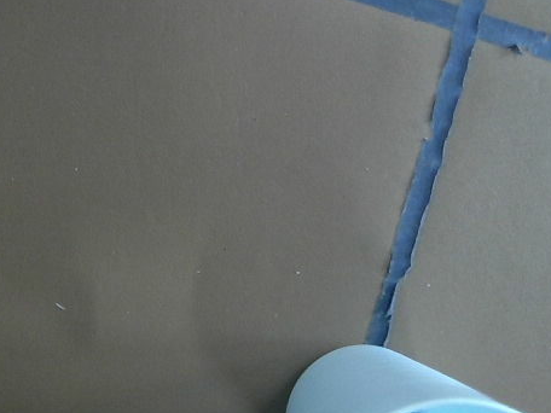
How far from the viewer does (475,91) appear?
21.9cm

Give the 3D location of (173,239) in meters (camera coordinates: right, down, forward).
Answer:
(-0.038, 0.012, 0.209)

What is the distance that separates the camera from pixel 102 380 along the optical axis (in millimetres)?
208

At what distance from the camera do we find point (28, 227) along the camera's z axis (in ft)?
0.67

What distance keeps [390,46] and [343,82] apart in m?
0.02

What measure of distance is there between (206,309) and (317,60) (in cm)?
10.3

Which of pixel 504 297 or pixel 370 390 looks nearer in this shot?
pixel 370 390

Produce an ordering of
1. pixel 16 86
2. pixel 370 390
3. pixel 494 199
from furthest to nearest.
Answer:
pixel 494 199 → pixel 16 86 → pixel 370 390

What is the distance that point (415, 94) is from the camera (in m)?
0.22

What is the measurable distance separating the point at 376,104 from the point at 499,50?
5.3cm

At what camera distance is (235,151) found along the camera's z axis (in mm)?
210

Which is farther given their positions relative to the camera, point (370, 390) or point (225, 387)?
point (225, 387)

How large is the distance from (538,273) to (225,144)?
0.13 meters

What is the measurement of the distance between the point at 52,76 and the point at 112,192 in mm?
47

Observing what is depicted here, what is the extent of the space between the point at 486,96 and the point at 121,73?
0.14 metres

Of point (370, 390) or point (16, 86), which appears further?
point (16, 86)

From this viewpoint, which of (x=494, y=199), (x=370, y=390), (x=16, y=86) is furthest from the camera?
(x=494, y=199)

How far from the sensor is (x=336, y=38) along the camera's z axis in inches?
8.37

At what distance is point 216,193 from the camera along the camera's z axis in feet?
0.69

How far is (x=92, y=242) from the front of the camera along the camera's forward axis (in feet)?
0.68

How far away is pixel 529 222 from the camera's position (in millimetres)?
224

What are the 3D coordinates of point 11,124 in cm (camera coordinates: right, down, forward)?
(-9.6, -3.0, 20.1)

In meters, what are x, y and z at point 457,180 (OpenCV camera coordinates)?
(0.070, -0.010, 0.220)
